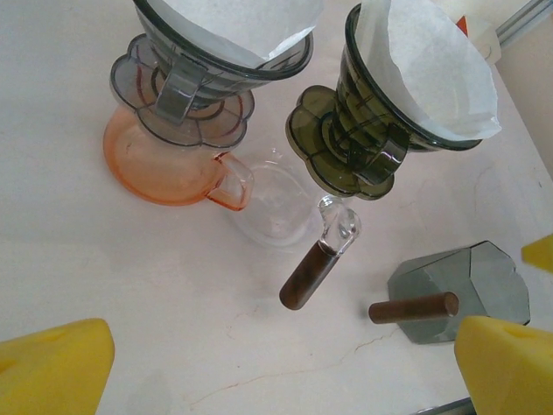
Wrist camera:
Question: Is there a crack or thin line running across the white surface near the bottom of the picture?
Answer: Yes, a thin brownish line runs across the white surface there.

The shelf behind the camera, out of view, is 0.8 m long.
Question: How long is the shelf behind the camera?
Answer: The shelf behind the camera is 0.8 m long.

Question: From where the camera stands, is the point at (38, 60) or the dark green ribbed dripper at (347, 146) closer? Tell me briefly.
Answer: The dark green ribbed dripper at (347, 146) is in front.

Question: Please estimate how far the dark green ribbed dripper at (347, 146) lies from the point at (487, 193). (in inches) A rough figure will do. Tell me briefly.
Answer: About 17 in, straight-line.

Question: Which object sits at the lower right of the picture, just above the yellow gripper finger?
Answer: A grey glass vessel with a wooden handle

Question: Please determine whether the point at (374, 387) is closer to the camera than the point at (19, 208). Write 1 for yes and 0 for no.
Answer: 0

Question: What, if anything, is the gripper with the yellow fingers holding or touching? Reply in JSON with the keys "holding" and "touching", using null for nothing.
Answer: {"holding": null, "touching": null}

